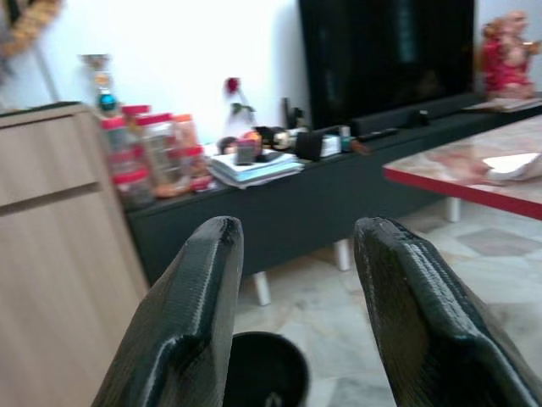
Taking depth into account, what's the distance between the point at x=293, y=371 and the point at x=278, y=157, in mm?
630
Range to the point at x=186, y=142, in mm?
1185
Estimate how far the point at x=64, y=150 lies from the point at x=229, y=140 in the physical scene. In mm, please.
720
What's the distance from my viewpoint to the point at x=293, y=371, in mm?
811
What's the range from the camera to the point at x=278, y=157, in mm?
1119
